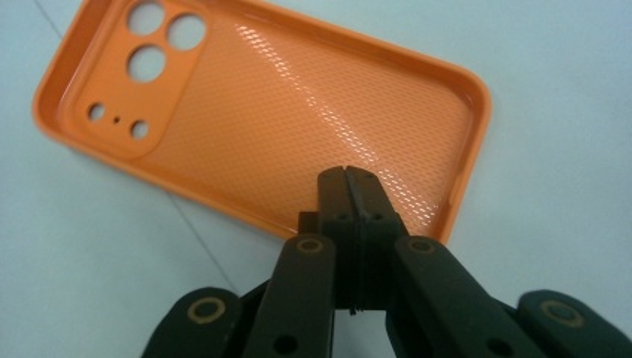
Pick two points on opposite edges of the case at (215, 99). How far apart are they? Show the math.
Physical size ≈ 16.5 cm
Endpoints: (59, 48), (465, 183)
Apparent size = √((465 - 59)² + (183 - 48)²) = 428 px
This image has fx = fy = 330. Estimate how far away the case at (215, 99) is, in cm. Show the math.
Distance = focal length × physical size / apparent size = 330 × 16.5 / 428 = 12.7 cm
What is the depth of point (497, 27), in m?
0.12
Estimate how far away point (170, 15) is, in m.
0.13
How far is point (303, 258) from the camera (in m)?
0.07
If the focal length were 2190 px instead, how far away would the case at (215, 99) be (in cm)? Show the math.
Distance = focal length × physical size / apparent size = 2190 × 16.5 / 428 = 84.4 cm
